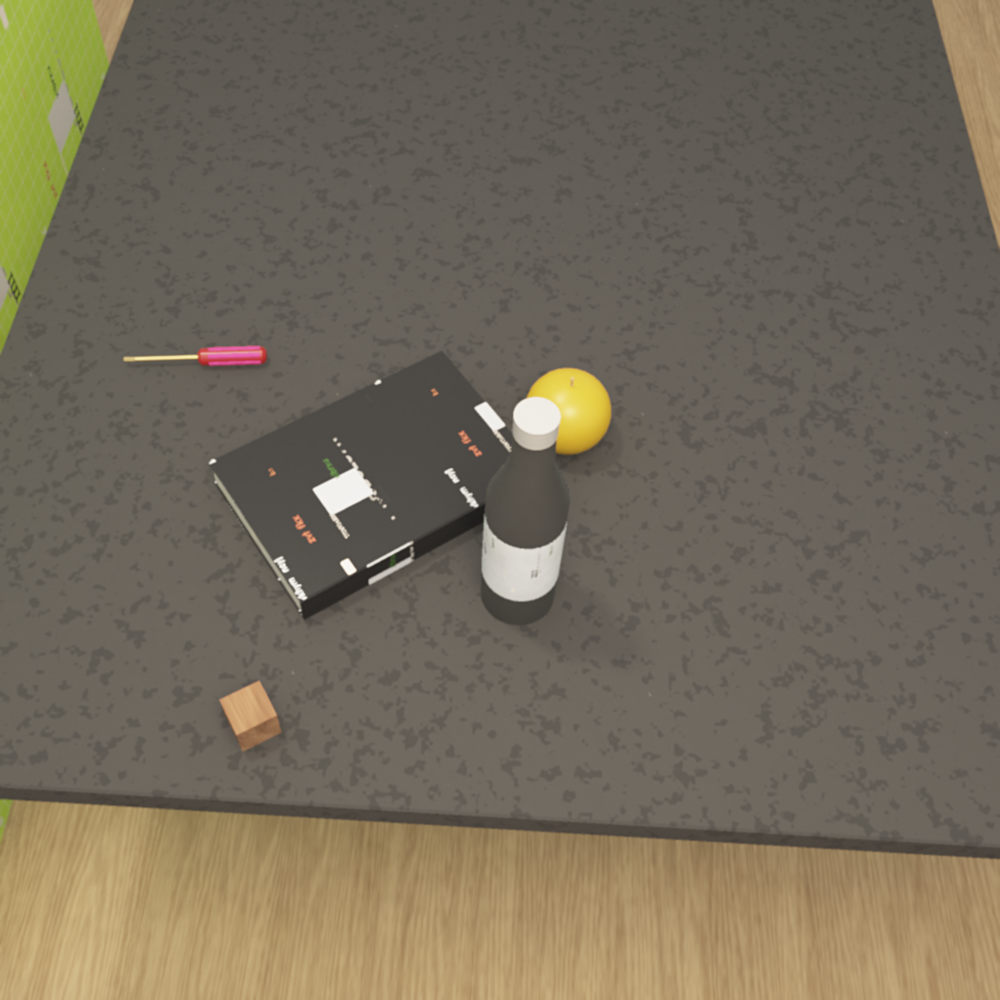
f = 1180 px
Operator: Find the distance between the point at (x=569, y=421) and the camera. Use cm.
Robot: 97.7 cm.
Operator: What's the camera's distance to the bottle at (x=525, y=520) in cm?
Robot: 81.2 cm.
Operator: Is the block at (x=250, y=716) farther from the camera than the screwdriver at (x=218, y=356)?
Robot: No.
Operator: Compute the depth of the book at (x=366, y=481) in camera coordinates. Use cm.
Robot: 96.9 cm.
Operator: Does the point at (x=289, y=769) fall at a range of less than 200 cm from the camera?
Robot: Yes.
